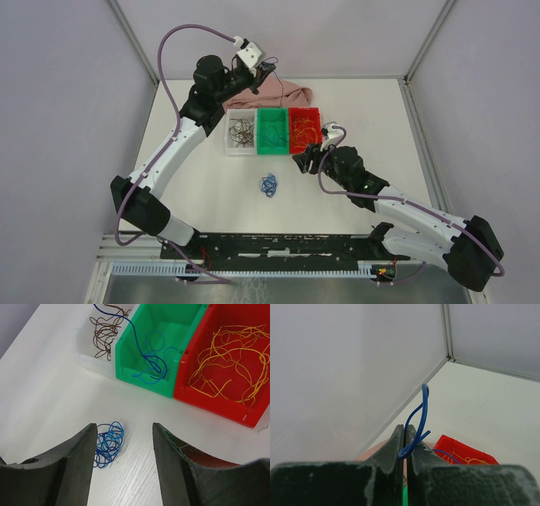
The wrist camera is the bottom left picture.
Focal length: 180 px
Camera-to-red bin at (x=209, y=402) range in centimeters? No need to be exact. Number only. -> 27
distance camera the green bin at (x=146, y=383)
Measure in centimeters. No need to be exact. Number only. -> 32
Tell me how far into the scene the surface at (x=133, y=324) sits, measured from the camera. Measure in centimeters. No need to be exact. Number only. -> 33
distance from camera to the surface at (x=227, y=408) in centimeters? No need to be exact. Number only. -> 26
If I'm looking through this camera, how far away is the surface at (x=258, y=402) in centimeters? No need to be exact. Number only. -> 23
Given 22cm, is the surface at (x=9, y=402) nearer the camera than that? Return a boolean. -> False
